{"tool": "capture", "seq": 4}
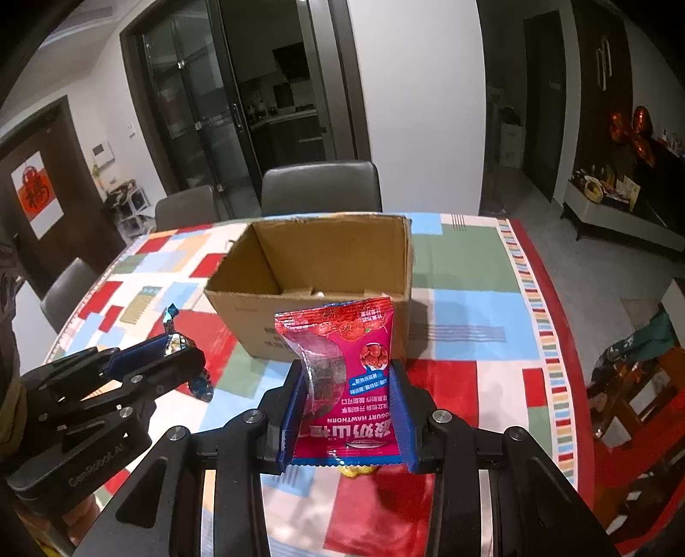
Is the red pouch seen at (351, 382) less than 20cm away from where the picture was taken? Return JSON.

{"estimate": true}

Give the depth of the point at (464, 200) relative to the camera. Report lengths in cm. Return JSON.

{"estimate_cm": 128.1}

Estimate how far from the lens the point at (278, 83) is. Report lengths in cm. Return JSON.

{"estimate_cm": 269.3}

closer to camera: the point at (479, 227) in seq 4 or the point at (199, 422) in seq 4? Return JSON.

{"estimate": "point at (199, 422) in seq 4"}

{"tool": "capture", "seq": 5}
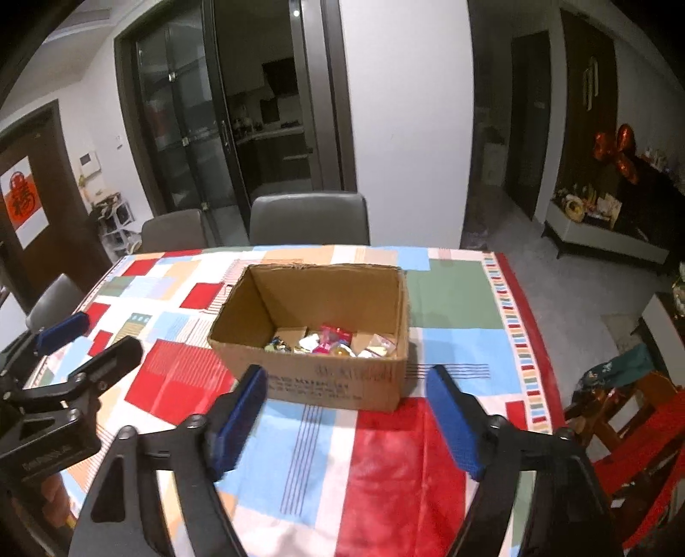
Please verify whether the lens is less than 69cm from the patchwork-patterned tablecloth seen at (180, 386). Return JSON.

{"estimate": true}

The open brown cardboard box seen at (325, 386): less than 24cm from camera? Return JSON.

{"estimate": false}

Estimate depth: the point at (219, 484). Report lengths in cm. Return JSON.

{"estimate_cm": 27.1}

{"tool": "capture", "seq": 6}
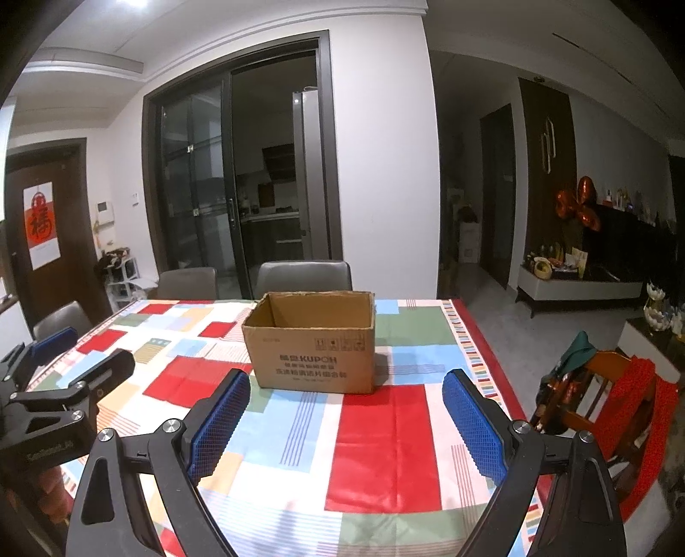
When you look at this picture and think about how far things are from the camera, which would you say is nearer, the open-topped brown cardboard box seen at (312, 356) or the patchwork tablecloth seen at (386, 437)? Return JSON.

{"estimate": "patchwork tablecloth"}

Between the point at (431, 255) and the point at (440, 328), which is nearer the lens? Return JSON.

{"estimate": "point at (440, 328)"}

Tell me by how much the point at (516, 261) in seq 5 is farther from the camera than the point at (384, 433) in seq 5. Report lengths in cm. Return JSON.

{"estimate_cm": 138.7}

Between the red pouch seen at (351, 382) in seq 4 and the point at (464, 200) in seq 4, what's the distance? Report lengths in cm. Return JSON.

{"estimate_cm": 144.8}

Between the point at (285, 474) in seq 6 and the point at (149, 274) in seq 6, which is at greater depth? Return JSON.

{"estimate": "point at (149, 274) in seq 6"}

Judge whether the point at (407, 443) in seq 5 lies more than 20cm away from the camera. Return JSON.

{"estimate": true}

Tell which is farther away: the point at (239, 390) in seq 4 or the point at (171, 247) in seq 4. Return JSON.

{"estimate": "point at (171, 247) in seq 4"}

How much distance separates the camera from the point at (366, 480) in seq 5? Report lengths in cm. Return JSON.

{"estimate_cm": 27.9}

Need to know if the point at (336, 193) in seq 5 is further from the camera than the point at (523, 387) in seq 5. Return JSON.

{"estimate": true}

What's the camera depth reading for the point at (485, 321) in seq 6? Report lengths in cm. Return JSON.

{"estimate_cm": 204.3}

